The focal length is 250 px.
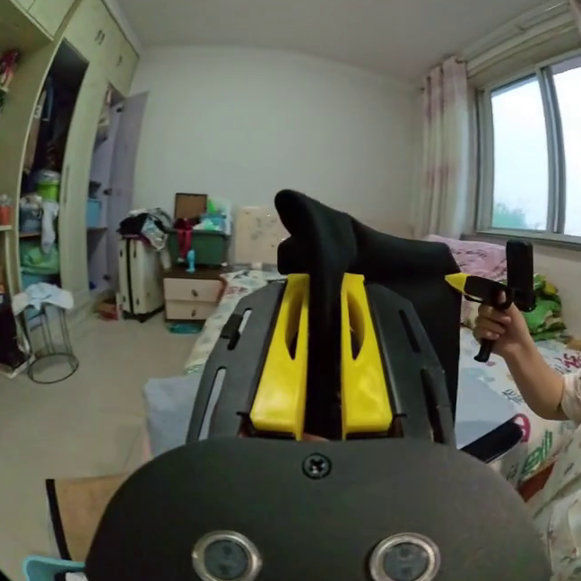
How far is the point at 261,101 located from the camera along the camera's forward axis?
2.687m

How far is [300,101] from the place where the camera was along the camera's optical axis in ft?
9.060

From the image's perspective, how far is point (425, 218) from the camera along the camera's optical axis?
2979 mm

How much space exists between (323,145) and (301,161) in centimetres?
38.2

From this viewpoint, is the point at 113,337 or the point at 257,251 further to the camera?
the point at 257,251

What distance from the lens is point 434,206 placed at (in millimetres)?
2730

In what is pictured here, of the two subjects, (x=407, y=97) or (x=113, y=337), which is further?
(x=407, y=97)

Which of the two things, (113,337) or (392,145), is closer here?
(113,337)

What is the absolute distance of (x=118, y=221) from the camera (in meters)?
2.693

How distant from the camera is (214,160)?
2.801 m

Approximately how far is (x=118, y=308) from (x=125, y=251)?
2.166ft

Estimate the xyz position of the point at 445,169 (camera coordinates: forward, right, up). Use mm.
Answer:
(2576, 1950, 1540)

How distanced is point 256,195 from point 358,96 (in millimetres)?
2084

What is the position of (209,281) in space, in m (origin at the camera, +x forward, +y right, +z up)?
(2.448, -0.805, 0.076)

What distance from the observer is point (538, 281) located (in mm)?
1301

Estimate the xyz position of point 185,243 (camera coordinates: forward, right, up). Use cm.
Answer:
(256.7, -113.7, 48.3)

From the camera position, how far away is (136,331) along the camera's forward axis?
235.3cm

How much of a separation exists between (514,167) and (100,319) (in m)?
5.016

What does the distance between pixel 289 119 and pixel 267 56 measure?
1.063m

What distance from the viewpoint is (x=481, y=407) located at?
0.673 m

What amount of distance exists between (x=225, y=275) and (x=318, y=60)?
10.620 feet
